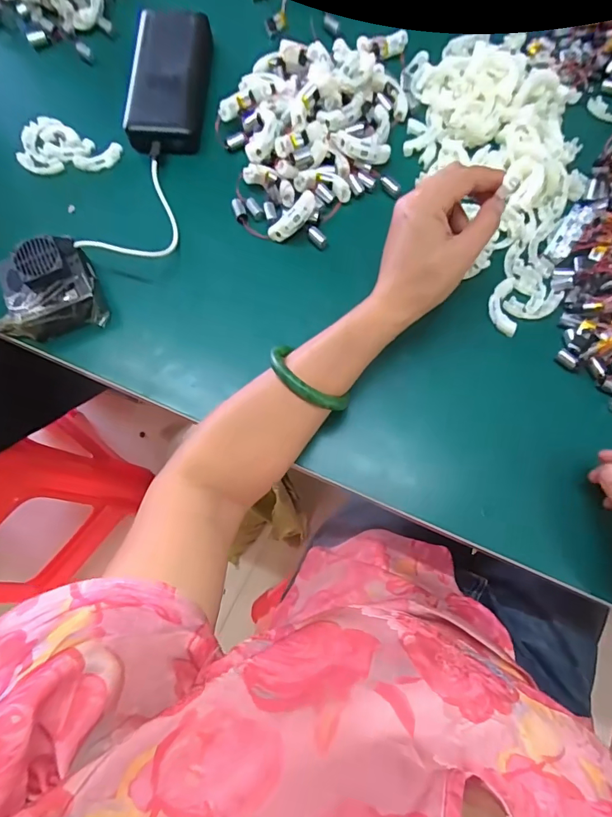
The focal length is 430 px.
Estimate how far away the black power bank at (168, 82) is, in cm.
45.7
